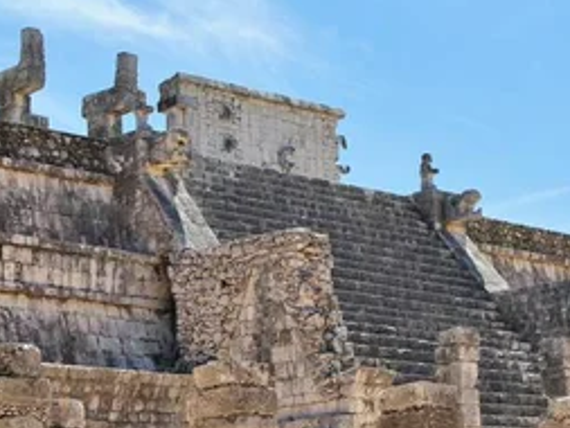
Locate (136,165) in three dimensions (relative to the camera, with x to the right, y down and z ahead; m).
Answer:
(-2.11, -0.69, 25.78)

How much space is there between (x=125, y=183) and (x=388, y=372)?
5653 millimetres

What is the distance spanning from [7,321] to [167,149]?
4184 mm

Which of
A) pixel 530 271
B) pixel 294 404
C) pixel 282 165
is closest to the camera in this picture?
pixel 294 404

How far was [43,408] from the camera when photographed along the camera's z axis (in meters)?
12.9

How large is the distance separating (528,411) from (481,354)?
4.20 ft

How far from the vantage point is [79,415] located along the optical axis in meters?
15.8

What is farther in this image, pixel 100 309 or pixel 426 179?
pixel 426 179

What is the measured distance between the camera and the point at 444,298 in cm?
2731

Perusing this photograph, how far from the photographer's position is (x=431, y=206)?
3001cm

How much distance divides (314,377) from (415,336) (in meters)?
3.21

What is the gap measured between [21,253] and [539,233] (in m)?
13.0

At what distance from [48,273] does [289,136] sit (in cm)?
1851

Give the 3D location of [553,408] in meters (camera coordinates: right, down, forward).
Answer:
(2.51, 1.82, 16.98)

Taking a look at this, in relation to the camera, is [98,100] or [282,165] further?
[282,165]

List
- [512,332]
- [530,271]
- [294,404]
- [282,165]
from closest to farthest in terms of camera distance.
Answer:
[294,404] < [512,332] < [530,271] < [282,165]

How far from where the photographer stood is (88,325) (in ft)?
77.8

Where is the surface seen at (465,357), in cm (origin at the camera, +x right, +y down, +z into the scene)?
(227, 180, 2285)

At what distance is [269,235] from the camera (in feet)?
76.9

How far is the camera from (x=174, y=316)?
24.8 meters

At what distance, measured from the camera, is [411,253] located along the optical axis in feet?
93.2

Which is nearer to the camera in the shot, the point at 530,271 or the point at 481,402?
the point at 481,402

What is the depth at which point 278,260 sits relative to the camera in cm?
2328
